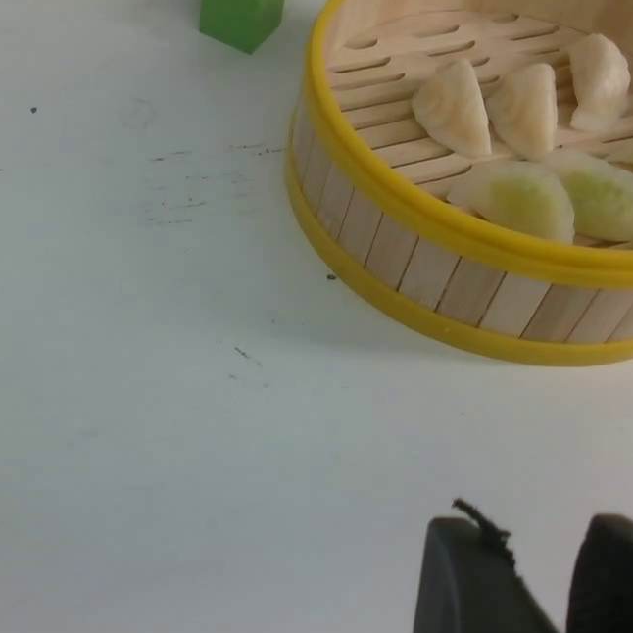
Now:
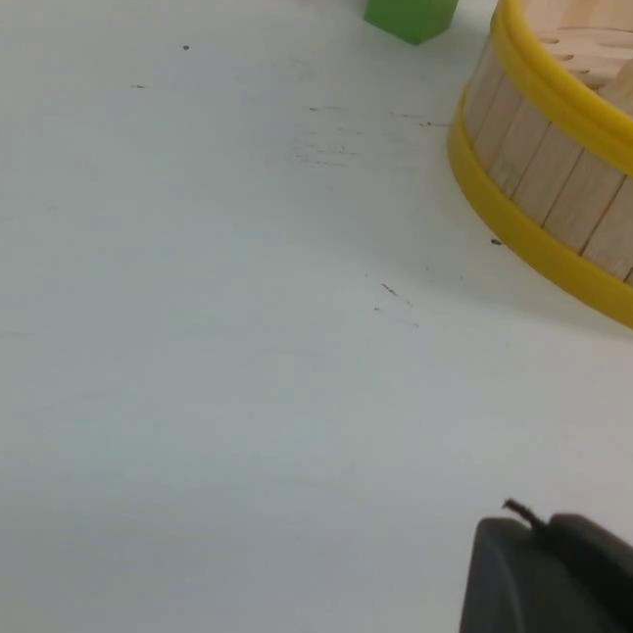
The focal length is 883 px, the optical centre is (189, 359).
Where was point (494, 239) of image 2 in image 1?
[330, 274]
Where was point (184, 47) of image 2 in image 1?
[33, 108]
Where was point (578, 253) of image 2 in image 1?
[395, 290]
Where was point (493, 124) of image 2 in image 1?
[314, 173]
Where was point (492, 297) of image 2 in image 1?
[329, 340]
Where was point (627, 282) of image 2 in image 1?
[437, 312]
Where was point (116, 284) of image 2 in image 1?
[5, 405]
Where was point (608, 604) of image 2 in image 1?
on the gripper
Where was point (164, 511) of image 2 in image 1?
[73, 623]
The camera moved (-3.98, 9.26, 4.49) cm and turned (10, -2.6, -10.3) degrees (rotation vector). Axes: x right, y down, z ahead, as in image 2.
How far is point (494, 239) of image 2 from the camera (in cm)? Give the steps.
Match in image 1: (330, 274)
Lens distortion: small
With the camera's turn undone = (330, 274) rotated by (-10, 2.6, 10.3) degrees = (371, 458)
Shift in y = 458 - 239 = 219 px
Pixels from centre = 458 - 359 = 99 px
Depth = (focal length * move down - pixels from centre * move ahead) / shift = (883 * 9.26 - 99 * 4.49) / 219 = (8176.58 - 444.51) / 219 = 7732.07 / 219 = 35.3 cm
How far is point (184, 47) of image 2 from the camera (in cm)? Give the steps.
Match in image 1: (33, 108)
Lens distortion: small
With the camera's turn undone = (33, 108) rotated by (-10, 2.6, 10.3) degrees = (110, 249)
Shift in y = 249 - 47 = 202 px
Pixels from centre = 249 - 359 = -110 px
Depth = (focal length * move down - pixels from centre * move ahead) / shift = (883 * 9.26 - (-110) * 4.49) / 202 = (8176.58 - (-493.9)) / 202 = 8670.48 / 202 = 42.9 cm
